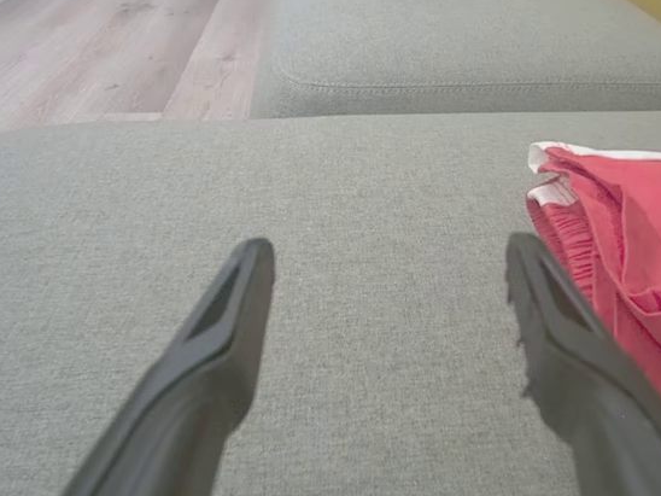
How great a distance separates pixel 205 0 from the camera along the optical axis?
2023 mm

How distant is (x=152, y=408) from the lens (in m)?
0.073

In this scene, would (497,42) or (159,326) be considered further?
(497,42)

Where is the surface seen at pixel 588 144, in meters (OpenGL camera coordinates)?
(0.187, 0.075, -0.410)

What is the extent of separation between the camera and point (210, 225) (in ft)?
1.134

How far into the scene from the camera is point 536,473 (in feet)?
0.720

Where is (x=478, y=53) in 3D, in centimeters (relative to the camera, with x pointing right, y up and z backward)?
(16.6, 21.8, -63.6)

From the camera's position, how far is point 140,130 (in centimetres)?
46.9

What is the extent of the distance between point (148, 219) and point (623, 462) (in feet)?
1.062

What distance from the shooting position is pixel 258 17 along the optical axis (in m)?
1.877

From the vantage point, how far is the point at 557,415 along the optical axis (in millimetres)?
84

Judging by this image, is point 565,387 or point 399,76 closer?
point 565,387

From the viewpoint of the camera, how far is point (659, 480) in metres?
0.060

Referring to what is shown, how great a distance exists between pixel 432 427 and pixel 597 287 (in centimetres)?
8.4

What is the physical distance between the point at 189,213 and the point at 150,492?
0.996 ft

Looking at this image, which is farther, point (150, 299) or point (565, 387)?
point (150, 299)

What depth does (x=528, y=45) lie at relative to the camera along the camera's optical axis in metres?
0.648

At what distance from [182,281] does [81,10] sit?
1949 mm

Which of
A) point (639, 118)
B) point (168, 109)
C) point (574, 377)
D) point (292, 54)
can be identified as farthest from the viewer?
point (168, 109)

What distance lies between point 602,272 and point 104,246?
0.842 ft

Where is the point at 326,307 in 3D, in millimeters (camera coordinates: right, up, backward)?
(-2, -28, -287)

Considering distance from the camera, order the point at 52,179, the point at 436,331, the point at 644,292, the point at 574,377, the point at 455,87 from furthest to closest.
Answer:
the point at 455,87, the point at 52,179, the point at 436,331, the point at 644,292, the point at 574,377

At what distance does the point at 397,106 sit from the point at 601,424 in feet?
1.909
